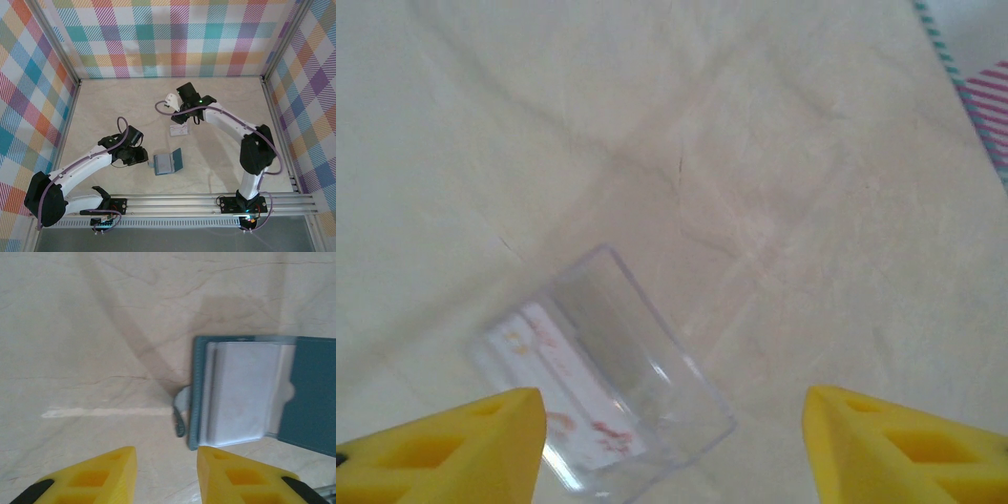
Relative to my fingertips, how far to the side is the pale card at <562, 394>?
5.4cm left
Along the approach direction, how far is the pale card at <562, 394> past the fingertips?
8.5cm
